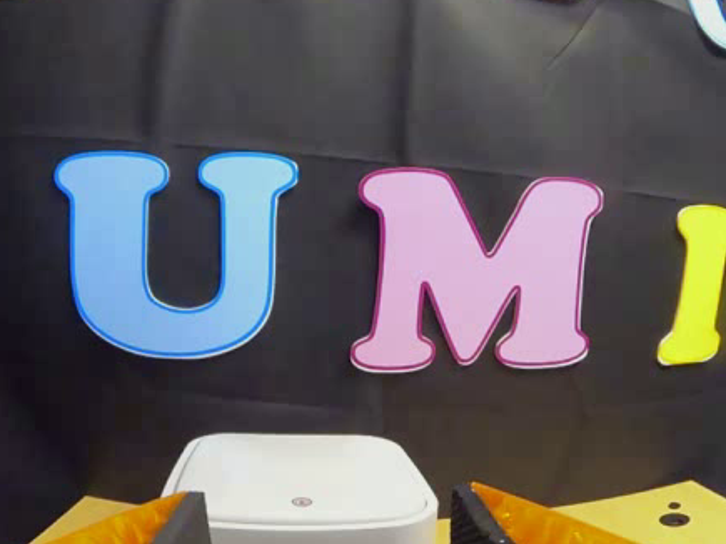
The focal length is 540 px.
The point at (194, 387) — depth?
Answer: 71.1 centimeters
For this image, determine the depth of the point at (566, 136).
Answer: 72.0 centimeters
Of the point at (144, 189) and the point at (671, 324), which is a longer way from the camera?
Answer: The point at (671, 324)
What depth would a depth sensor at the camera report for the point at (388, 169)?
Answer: 69.6 centimeters
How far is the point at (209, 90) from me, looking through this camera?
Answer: 65.7 centimeters
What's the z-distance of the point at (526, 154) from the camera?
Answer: 71.5 centimeters
